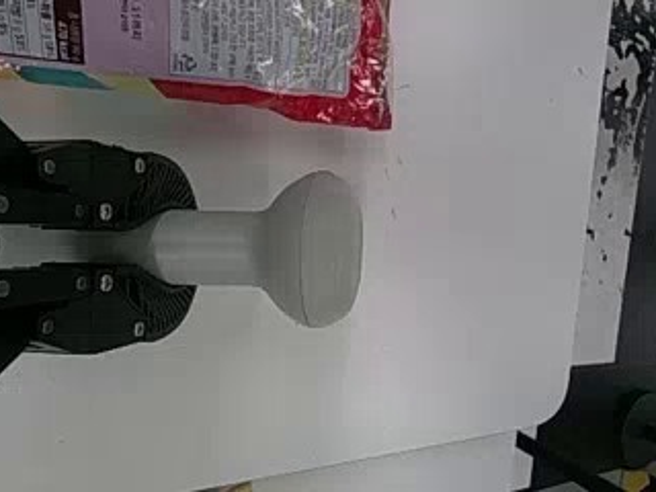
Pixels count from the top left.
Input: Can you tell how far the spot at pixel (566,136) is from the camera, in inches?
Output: 15.1
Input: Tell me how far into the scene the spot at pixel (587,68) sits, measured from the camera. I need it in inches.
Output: 15.2
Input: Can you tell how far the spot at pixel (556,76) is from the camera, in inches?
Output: 14.7
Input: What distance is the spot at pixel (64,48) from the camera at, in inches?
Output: 7.3
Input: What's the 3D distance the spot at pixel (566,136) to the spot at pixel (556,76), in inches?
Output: 2.0
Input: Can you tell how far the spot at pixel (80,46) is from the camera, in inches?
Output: 7.4
